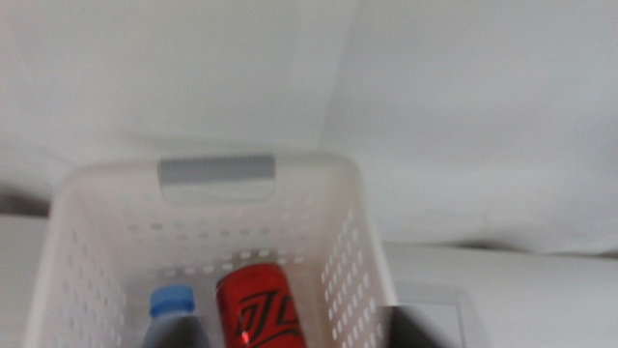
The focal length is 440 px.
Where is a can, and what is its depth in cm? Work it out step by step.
Pixel: (258, 309)
Endpoints: (221, 318), (293, 302)
Span in the image = √((293 − 221)² + (318 − 302)²) = 74 px
Real span ≈ 5.4 cm
Depth = focal length × real span / span in the image = 440 × 5.4 / 74 = 32.1 cm
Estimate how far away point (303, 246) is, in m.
0.335
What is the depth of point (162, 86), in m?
0.229
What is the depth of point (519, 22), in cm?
19.5
